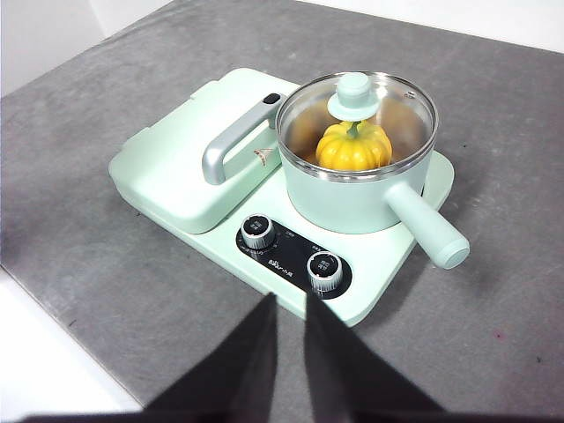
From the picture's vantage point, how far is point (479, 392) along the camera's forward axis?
1.166 ft

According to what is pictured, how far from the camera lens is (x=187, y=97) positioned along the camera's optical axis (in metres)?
0.711

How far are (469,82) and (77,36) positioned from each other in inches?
41.65

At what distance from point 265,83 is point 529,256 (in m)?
0.385

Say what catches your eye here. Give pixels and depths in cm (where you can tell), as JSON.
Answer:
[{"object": "pumpkin", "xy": [354, 147], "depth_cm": 42.1}, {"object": "dark grey table", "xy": [104, 177]}]

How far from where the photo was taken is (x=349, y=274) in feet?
1.251

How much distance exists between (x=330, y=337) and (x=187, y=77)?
0.751 meters

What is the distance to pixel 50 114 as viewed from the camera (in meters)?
0.725

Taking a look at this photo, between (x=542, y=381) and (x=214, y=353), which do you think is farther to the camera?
(x=542, y=381)

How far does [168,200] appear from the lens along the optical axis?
1.412 ft

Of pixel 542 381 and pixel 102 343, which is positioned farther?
pixel 102 343

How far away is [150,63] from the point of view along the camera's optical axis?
802 mm

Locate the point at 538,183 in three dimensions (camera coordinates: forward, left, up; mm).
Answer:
(497, -311, 33)

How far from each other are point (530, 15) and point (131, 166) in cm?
67.6

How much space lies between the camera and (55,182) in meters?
0.602

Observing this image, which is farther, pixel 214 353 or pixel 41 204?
pixel 41 204

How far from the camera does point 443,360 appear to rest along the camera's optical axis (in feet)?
1.235

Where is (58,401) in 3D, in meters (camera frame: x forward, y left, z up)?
(0.391, 0.227, -0.188)
